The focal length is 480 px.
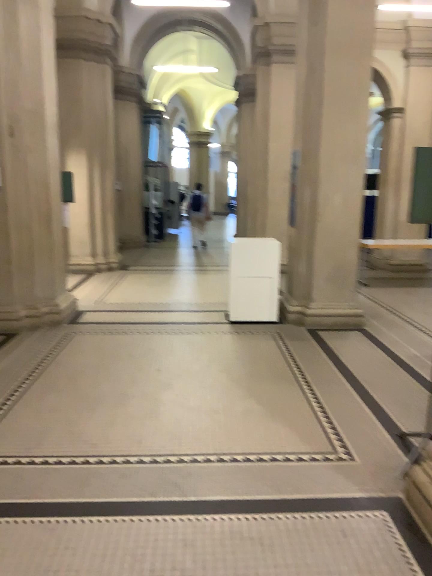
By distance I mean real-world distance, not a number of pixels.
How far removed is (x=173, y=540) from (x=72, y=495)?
0.63 m

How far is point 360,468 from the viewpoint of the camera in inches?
108

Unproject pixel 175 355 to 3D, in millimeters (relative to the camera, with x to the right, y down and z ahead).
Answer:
(-378, 705, 4578)

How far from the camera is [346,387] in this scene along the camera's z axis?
388cm

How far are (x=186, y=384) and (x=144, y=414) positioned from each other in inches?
23.4

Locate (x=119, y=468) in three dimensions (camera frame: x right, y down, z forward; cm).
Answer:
(-54, 105, 271)

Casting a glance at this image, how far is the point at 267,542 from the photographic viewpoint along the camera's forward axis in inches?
85.4

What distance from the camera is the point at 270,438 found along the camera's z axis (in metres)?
3.06

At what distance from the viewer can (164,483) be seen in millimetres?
2584

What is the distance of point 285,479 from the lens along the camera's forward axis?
2641mm

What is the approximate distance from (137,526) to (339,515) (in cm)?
98

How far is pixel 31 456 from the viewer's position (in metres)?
2.81

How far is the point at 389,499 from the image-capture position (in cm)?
245

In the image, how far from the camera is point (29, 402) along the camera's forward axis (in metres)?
3.54

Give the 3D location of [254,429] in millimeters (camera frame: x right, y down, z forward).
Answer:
(259, 980, 3170)

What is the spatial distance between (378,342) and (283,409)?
6.31 ft
